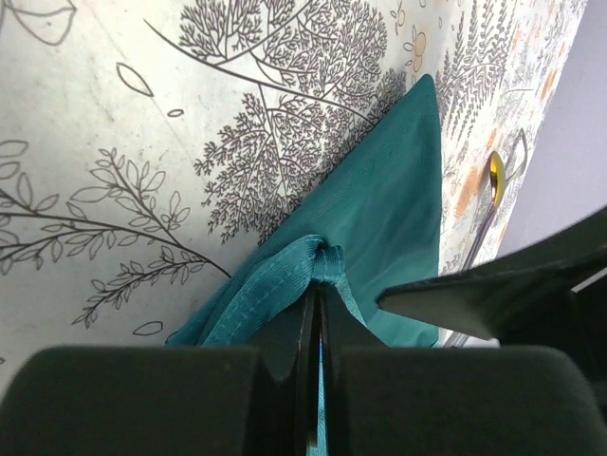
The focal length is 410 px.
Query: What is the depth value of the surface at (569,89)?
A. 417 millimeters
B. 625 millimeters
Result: B. 625 millimeters
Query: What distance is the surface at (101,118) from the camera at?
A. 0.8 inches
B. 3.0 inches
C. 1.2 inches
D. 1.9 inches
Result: B. 3.0 inches
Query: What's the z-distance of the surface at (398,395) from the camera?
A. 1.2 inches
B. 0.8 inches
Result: A. 1.2 inches
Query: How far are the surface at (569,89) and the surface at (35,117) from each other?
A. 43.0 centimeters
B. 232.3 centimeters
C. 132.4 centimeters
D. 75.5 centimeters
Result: D. 75.5 centimeters
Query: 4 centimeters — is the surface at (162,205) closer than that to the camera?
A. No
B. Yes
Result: A. No
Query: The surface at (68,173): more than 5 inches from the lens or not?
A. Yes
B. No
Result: B. No
